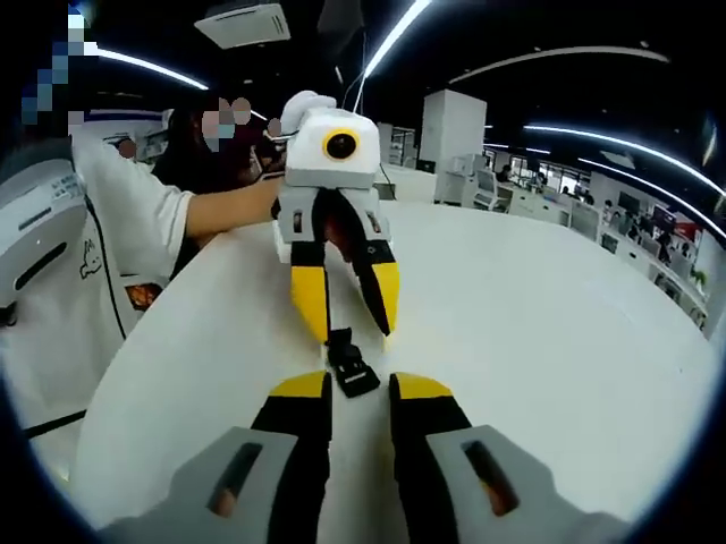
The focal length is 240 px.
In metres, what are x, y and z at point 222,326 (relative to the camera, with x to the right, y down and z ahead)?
(-0.106, 0.043, 0.155)

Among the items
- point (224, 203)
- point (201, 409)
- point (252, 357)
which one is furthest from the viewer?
point (224, 203)

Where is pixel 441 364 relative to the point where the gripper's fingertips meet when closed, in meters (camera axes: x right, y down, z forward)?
(0.040, 0.006, 0.014)

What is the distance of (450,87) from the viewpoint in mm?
3582

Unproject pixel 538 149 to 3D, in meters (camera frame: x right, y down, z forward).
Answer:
(3.950, -2.732, 3.768)

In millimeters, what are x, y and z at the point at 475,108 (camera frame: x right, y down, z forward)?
(2346, -3365, 3699)

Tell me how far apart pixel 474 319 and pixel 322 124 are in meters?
0.192

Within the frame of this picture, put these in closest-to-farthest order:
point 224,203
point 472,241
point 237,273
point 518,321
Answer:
point 518,321 < point 237,273 < point 224,203 < point 472,241

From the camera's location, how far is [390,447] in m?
0.091

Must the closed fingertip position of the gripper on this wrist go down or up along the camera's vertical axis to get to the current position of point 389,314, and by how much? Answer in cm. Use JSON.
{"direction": "up", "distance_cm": 2.6}

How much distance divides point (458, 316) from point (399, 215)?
316 mm

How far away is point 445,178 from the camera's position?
4.336 metres

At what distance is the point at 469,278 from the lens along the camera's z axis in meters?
0.250

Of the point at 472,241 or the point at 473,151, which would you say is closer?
the point at 472,241

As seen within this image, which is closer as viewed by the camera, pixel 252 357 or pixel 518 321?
pixel 252 357

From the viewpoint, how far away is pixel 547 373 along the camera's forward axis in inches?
4.92

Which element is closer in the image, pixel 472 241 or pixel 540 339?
pixel 540 339

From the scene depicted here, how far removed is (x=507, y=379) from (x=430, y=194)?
2.136 metres

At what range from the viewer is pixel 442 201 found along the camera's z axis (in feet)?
14.628

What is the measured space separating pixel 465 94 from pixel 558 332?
214.20 inches

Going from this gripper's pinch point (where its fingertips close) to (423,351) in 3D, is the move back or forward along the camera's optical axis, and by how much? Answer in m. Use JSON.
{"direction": "forward", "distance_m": 0.024}

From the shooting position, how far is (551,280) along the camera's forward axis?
0.259 metres

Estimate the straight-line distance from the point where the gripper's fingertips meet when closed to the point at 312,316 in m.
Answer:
0.052

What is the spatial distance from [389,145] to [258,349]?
6034 millimetres

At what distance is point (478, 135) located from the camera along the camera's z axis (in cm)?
394.5

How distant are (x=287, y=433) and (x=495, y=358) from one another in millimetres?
145

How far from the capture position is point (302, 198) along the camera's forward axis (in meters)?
0.173
